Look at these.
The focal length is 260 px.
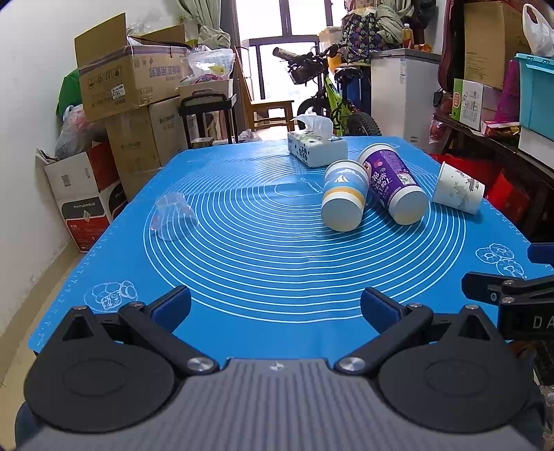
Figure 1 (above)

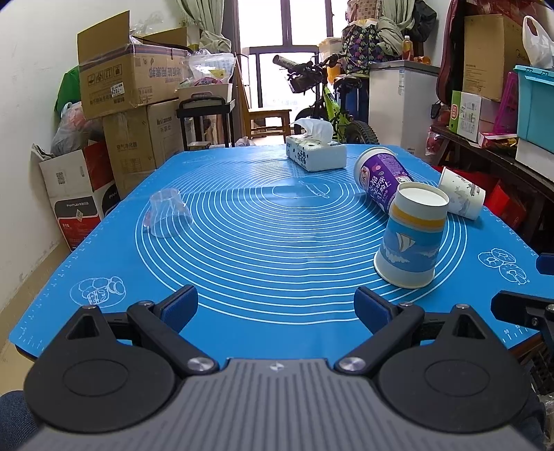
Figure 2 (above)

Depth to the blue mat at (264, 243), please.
Approximately 29.8 centimetres

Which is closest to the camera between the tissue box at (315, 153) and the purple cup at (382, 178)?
The purple cup

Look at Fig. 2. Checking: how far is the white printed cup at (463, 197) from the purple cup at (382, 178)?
Approximately 13.0 centimetres

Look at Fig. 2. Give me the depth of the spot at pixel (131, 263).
Approximately 27.0 centimetres

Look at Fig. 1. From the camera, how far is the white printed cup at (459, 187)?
Approximately 30.5 centimetres

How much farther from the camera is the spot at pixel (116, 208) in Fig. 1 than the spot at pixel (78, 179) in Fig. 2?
15.5 centimetres

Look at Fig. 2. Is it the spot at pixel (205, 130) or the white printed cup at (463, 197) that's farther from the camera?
The spot at pixel (205, 130)

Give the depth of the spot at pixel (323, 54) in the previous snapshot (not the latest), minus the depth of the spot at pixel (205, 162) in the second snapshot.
70.4 centimetres

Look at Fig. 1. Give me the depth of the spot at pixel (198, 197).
Approximately 43.6 centimetres

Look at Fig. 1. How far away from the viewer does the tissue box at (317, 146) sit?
Approximately 48.6 centimetres

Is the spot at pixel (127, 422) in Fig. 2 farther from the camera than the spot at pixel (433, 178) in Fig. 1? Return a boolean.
False

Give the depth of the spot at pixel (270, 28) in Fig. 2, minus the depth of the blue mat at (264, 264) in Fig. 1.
213.4 centimetres

